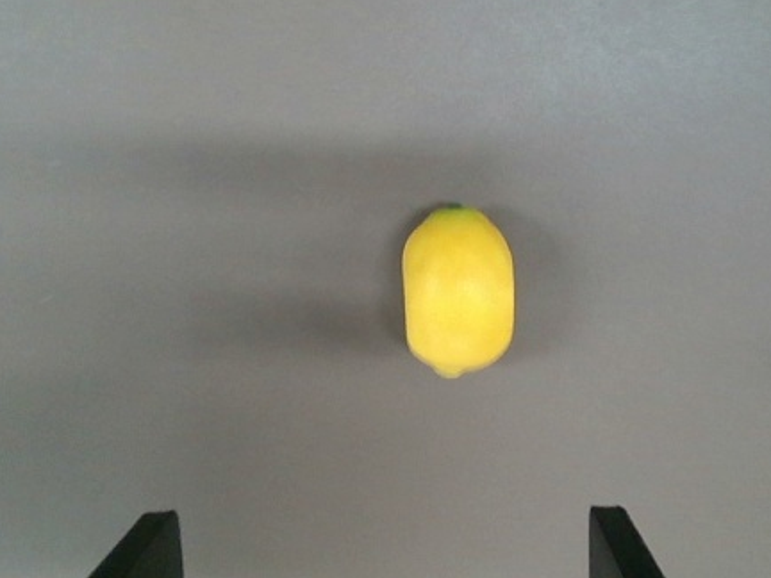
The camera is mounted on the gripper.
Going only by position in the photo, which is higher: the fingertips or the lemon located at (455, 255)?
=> In the photo, the lemon located at (455, 255) appears higher than the fingertips.
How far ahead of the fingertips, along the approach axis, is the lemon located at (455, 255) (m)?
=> Along the tool axis, the lemon located at (455, 255) sits beyond the tool tip by 0.181 m.
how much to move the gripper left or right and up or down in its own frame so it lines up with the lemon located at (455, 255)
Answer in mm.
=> To center the lemon located at (455, 255) on the tool axis, the gripper moves 25 mm to the right and 45 mm up.
